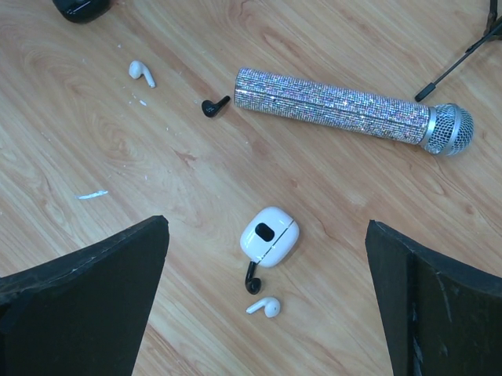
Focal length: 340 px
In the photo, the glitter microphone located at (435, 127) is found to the right of the gripper.
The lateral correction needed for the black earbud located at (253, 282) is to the left.
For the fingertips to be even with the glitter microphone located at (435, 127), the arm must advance 15.9 centimeters.
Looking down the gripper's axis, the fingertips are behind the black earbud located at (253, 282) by 5.0 centimeters.
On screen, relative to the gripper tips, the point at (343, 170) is higher.
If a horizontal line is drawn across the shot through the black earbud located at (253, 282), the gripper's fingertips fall above it.
